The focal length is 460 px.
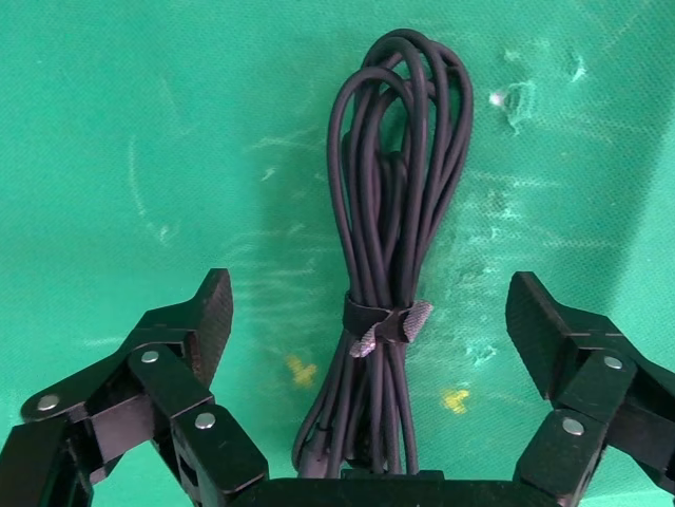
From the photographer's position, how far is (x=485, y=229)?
6.53 inches

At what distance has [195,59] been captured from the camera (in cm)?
16.0

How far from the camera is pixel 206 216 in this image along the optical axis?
0.570 ft

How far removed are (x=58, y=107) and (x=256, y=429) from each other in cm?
14.7

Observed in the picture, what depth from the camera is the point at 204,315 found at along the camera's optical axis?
12.7 centimetres

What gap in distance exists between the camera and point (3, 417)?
0.205 m

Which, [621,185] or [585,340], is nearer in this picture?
[585,340]

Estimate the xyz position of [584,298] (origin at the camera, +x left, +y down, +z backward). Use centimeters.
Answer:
(-9.2, 1.7, -16.9)

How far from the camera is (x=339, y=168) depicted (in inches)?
5.81

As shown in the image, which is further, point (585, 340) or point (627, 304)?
point (627, 304)

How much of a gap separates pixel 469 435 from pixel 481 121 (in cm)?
12.4

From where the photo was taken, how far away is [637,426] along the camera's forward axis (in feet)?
0.335

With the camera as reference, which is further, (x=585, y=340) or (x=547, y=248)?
(x=547, y=248)

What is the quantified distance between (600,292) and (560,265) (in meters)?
0.019

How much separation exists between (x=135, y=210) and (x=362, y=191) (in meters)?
0.090

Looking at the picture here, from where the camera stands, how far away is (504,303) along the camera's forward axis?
17.2 cm

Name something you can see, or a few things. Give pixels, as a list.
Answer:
- data cable (392,212)

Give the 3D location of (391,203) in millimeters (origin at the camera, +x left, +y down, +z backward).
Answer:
(-18, -16, -149)
